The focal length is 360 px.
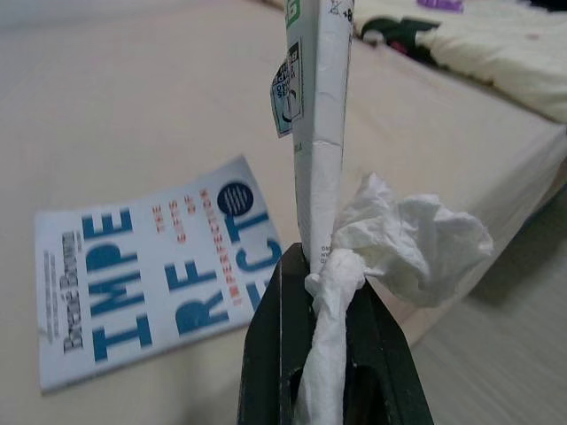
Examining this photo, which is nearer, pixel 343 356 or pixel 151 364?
pixel 343 356

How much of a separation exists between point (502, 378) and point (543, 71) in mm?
651

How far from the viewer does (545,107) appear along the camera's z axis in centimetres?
61.7

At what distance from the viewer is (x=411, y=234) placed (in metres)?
0.085

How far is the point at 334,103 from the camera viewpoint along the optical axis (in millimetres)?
88

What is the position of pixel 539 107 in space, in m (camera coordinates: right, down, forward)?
(0.444, -0.173, 0.623)

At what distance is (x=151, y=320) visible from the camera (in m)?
0.285

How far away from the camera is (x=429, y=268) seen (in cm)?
8.4

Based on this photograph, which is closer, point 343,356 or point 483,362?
point 343,356

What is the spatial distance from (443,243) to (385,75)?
68.4 centimetres

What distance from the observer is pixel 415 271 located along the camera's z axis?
83 millimetres

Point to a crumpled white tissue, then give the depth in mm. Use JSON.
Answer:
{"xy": [399, 239], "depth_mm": 84}

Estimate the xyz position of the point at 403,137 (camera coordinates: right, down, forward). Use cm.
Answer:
(18.2, -10.5, 54.5)

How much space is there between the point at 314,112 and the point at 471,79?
0.752m

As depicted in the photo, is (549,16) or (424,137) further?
(549,16)

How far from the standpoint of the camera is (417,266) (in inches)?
3.26

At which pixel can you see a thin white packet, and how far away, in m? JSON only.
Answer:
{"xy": [317, 105], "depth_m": 0.087}

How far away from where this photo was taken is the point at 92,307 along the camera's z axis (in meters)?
0.283

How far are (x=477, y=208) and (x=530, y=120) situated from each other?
0.838 feet
